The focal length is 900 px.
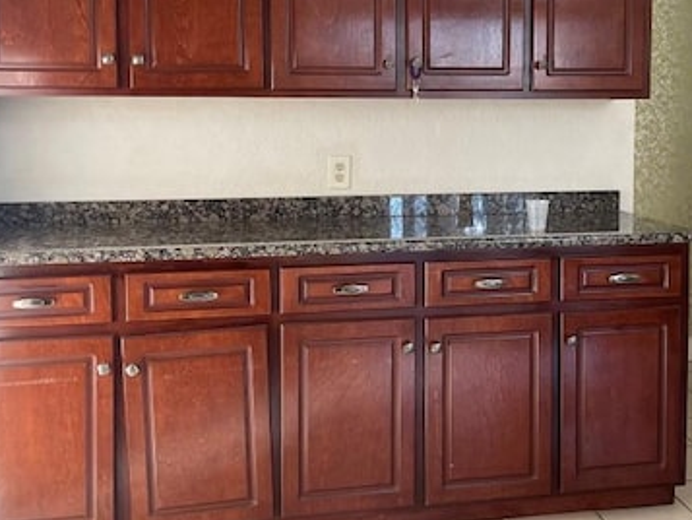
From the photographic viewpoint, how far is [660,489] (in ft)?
9.64

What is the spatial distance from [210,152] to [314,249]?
0.70 m

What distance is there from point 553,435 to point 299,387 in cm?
81

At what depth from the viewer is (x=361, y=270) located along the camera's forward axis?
2672 millimetres

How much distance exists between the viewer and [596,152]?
329 centimetres

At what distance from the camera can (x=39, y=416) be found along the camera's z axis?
2.61m

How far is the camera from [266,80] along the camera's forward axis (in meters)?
2.80

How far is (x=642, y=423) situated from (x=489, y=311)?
2.10 feet

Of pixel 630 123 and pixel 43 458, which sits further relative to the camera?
pixel 630 123

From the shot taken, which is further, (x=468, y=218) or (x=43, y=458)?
(x=468, y=218)

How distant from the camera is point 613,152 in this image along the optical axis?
3.28 metres

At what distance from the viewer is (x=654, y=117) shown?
4.31m

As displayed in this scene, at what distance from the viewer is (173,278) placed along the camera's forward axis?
2.60 metres

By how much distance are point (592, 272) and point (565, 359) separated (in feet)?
0.93

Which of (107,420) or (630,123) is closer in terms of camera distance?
(107,420)

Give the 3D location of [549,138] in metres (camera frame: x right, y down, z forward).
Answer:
(0.75, -0.45, 3.27)

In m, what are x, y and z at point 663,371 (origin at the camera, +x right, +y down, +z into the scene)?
(1.01, 0.36, 2.83)

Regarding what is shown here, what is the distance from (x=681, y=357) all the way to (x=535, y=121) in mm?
998

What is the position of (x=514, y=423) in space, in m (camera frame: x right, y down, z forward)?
(0.52, 0.50, 2.80)

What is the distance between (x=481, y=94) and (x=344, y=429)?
1.15 m

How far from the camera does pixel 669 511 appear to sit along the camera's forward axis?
2.92m
